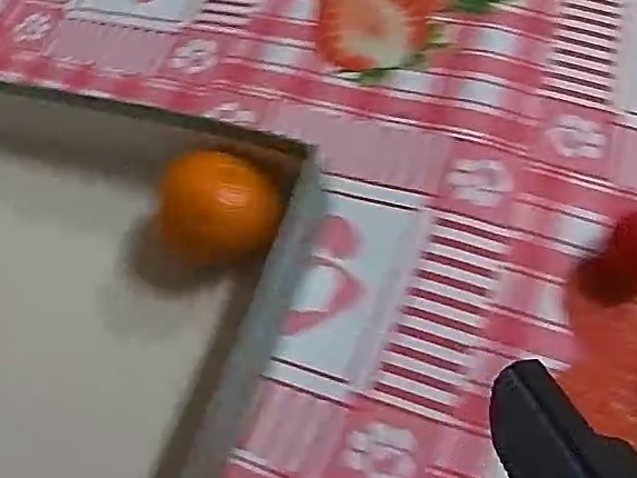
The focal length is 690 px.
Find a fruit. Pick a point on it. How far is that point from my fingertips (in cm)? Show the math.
Where the fingertips would meet: at (231, 362), depth ≈ 12.9 cm
Fruit: at (220, 208), depth ≈ 20.1 cm
Ahead = object depth - fingertip depth = 20.1 - 12.9 = 7.2 cm
Right of the fingertips ≈ -0.3 cm
Down from the fingertips ≈ -2.6 cm
Total distance = sqrt(ahead^2 + right^2 + down^2) = sqrt(7.2^2 + (-0.3)^2 + (-2.6)^2) = 7.7 cm
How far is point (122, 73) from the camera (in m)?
0.288
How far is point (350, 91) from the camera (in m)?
0.249
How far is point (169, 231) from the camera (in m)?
0.206
